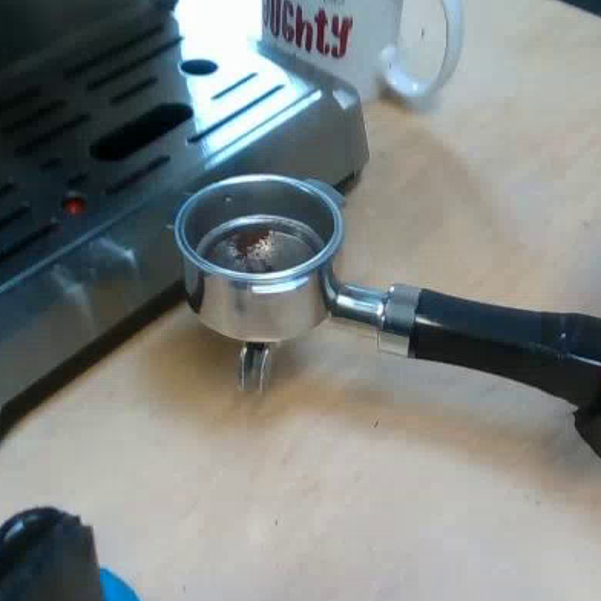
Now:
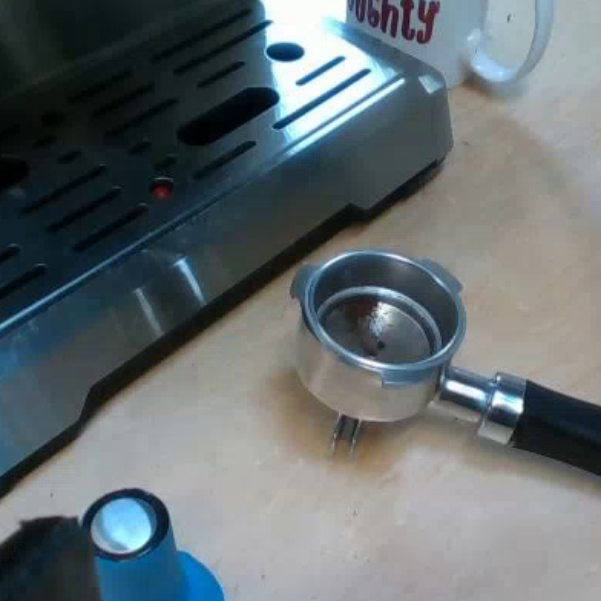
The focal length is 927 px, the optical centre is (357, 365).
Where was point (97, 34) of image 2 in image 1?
[7, 50]
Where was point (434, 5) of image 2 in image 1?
[347, 21]
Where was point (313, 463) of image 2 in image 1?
[234, 474]
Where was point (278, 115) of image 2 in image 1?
[192, 130]
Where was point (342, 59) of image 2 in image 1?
[256, 74]
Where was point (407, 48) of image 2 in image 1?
[322, 62]
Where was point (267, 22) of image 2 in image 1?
[180, 38]
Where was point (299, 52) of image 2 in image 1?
[213, 68]
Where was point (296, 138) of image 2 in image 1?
[211, 152]
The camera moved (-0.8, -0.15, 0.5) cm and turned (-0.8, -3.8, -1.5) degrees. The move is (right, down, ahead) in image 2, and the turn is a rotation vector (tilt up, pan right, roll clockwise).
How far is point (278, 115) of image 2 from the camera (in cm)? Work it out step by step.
In image 1: (192, 130)
Lens distortion: small
With the camera's turn undone = (192, 130) rotated by (0.8, 3.8, 1.5) degrees = (261, 115)
Shift in x = 261 − 278 = -17 px
Pixels from centre = 261 − 357 = -96 px
Depth = (focal length × move right − pixels from centre × move ahead) ÷ shift = (927 × (-0.8) − (-96) × 0.5) ÷ (-17) = (-741.6 − (-48)) ÷ (-17) = -693.6 ÷ (-17) = 40.8 cm
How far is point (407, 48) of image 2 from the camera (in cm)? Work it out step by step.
In image 1: (322, 62)
Lens distortion: small
With the camera's turn undone = (322, 62) rotated by (0.8, 3.8, 1.5) degrees = (392, 48)
Shift in x = 392 − 407 = -15 px
Pixels from centre = 392 − 357 = 35 px
Depth = (focal length × move right − pixels from centre × move ahead) ÷ shift = (927 × (-0.8) − 35 × 0.5) ÷ (-15) = (-741.6 − 17.5) ÷ (-15) = -759.1 ÷ (-15) = 50.6 cm
